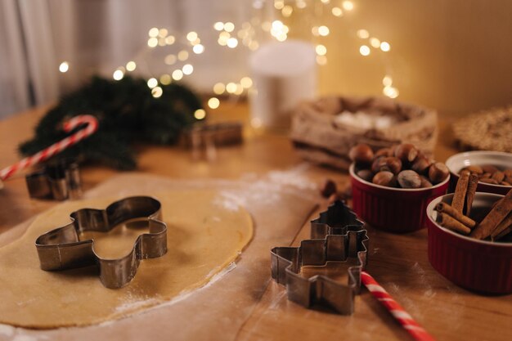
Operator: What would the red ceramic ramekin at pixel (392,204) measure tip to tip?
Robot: 3.2 in
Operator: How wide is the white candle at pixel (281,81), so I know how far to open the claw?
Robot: 3.3 in
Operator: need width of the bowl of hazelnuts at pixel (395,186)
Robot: 3.3 in
